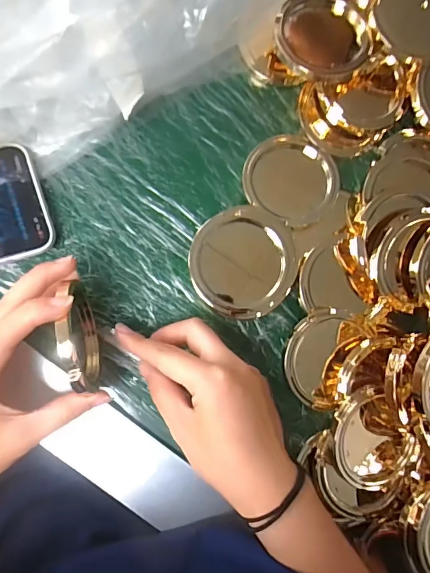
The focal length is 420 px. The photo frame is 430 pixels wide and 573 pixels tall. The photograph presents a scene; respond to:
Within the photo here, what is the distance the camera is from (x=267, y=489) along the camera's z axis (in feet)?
0.803

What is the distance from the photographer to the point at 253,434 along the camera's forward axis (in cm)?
24.8

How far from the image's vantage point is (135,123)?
31.4 centimetres

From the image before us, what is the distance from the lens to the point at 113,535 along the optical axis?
0.971 feet

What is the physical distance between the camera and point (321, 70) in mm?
308

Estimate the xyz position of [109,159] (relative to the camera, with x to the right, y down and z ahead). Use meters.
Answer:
(-0.078, -0.094, 0.309)

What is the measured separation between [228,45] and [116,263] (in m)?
0.185

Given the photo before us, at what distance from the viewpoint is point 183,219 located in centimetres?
31.6

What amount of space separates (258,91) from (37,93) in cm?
16.8

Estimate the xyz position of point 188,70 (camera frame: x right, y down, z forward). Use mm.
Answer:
(-20, -162, 312)

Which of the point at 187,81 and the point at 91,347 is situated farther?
the point at 187,81

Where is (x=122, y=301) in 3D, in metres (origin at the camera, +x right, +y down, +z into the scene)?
(-0.068, 0.011, 0.306)

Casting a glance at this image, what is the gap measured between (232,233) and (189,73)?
13.0 centimetres

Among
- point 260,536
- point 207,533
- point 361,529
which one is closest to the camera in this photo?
point 260,536

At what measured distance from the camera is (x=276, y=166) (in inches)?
12.68

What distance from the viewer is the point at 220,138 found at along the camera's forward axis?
32.2 cm

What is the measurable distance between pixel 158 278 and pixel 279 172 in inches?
4.88

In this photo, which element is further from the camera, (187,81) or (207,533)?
(187,81)

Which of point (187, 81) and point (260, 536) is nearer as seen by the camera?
point (260, 536)

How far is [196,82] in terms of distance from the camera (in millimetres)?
321

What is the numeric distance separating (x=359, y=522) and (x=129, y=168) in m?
0.317

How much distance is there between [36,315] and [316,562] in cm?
21.0

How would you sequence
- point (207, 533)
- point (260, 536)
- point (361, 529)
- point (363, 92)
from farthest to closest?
point (363, 92)
point (361, 529)
point (207, 533)
point (260, 536)
